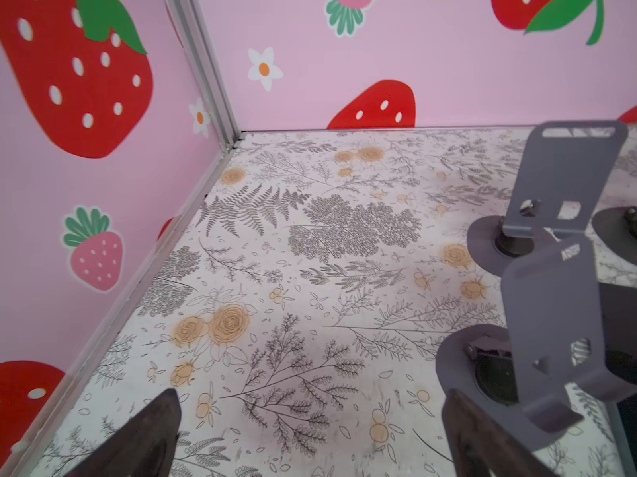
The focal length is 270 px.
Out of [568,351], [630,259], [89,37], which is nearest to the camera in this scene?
[568,351]

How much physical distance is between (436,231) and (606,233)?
0.528ft

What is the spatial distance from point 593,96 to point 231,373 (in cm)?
59.5

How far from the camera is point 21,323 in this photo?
0.802ft

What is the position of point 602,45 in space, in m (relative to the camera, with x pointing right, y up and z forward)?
(0.374, 0.238, 0.373)

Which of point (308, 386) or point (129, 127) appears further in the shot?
point (129, 127)

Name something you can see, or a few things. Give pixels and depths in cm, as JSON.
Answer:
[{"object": "stand", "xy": [553, 330], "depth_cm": 14.4}]

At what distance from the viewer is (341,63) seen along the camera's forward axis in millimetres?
445

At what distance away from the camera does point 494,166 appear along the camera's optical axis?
1.197 ft

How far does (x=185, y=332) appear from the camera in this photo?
25.7 cm

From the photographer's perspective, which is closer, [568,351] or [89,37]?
[568,351]

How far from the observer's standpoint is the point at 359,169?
1.292ft

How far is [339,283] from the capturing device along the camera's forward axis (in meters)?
0.27

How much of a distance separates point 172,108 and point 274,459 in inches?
17.96

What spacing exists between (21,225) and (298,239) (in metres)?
0.26

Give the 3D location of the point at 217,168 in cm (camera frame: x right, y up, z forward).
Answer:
(-17.5, 11.1, 46.4)

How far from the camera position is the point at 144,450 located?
69 millimetres

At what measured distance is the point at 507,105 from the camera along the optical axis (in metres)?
0.44
